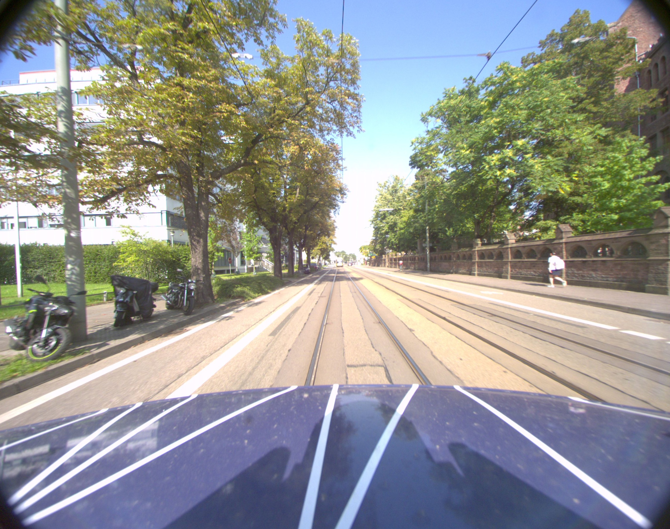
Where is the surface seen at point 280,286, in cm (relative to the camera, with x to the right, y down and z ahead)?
(-404, 137, 1690)

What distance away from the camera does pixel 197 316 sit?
7.77m

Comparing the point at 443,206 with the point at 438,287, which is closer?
the point at 438,287

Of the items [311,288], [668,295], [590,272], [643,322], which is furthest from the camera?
[311,288]

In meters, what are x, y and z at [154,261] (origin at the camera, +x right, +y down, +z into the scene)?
(-11.88, -0.40, 15.38)

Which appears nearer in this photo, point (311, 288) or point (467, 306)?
point (467, 306)

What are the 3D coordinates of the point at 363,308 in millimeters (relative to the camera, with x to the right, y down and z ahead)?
(973, 1466, 8292)

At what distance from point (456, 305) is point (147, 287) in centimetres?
987

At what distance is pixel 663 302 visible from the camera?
718 centimetres

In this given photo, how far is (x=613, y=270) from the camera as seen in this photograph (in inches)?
357

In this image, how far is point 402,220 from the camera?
147 feet

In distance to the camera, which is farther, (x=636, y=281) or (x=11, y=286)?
(x=11, y=286)

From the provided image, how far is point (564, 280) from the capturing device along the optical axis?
10.2 meters

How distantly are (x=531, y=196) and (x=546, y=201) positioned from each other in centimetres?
401

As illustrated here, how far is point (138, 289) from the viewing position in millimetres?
6337

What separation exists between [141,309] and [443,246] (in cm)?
2810

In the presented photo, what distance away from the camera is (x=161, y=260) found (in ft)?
51.8

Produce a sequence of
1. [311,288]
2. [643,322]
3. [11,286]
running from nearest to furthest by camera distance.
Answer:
[643,322]
[311,288]
[11,286]

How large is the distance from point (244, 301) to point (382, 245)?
53966 millimetres

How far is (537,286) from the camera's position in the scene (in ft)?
39.1

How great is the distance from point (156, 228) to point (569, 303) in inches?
1221

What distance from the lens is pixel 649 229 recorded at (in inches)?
370

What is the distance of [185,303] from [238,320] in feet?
5.66
